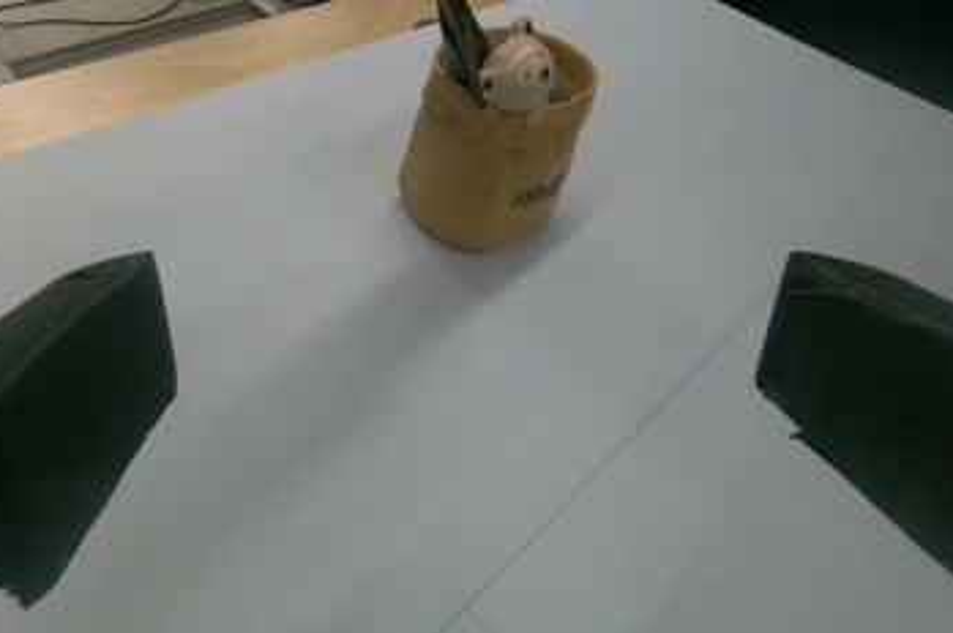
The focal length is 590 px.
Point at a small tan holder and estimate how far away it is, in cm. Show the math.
Pixel: (487, 165)
Opposite edges: (419, 113), (569, 163)
Apparent size = √((569 - 419)² + (163 - 113)²) = 158 px
True size ≈ 7.3 cm
Distance from the camera = focal length · true size / apparent size = 590 · 7.3 / 158 = 27.3 cm
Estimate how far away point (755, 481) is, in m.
0.24
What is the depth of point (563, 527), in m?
0.21
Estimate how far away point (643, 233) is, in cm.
32.3
